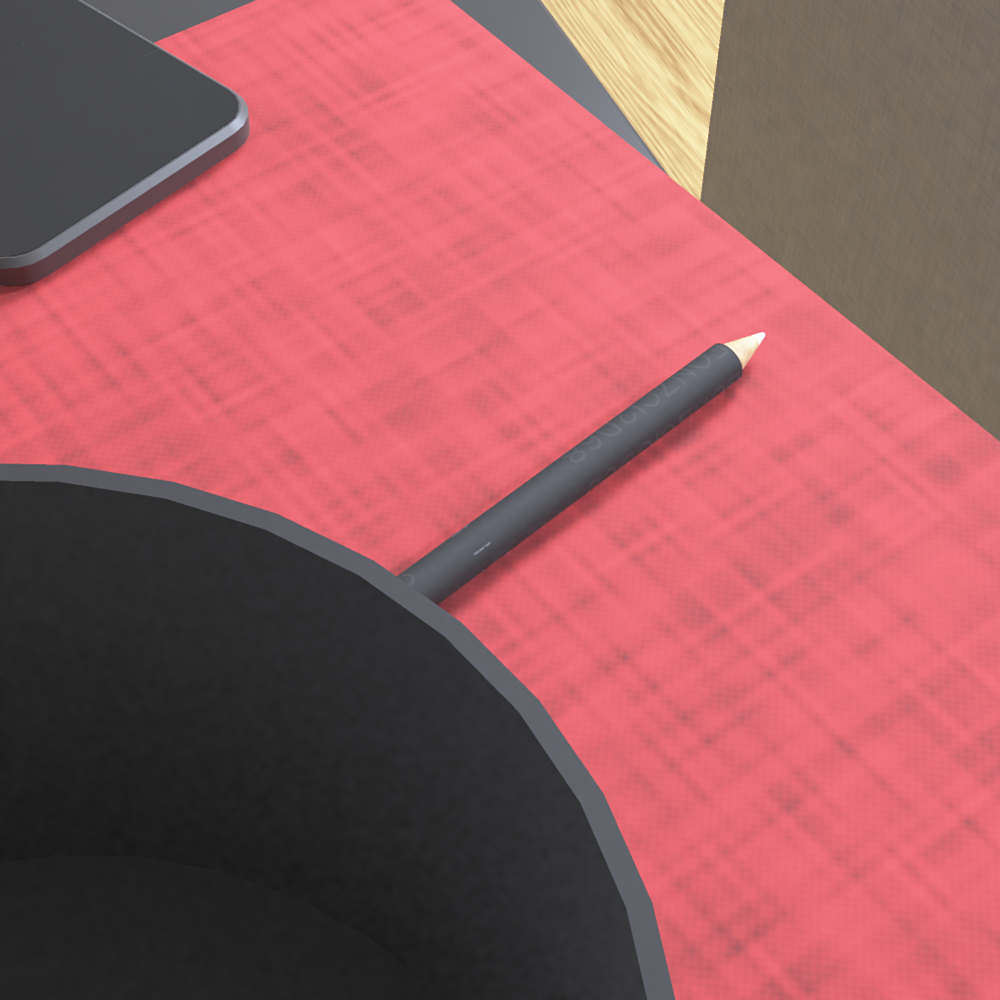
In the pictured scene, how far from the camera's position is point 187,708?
28.7 cm

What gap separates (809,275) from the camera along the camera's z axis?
3.852 feet

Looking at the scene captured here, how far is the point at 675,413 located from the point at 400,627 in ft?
0.496

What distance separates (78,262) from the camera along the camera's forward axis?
42.1 centimetres

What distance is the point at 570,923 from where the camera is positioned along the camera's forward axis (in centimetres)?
24.2

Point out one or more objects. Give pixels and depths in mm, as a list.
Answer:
- pen [578, 471]: 373 mm

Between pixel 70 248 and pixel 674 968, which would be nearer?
pixel 674 968

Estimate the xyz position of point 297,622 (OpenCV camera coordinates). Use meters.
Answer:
(-0.027, 0.016, 0.261)

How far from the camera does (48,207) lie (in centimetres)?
42.0

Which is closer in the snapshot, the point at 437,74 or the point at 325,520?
the point at 325,520

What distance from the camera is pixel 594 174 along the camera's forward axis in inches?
17.42

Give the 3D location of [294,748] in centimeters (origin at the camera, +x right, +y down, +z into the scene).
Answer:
(-3.0, 3.6, 28.4)

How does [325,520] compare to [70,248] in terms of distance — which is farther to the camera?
[70,248]

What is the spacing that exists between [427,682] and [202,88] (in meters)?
0.238

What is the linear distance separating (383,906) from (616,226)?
0.603 ft

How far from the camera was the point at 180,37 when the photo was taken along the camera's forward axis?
47.3cm

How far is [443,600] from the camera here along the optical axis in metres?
0.359

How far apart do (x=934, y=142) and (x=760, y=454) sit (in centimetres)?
65.6
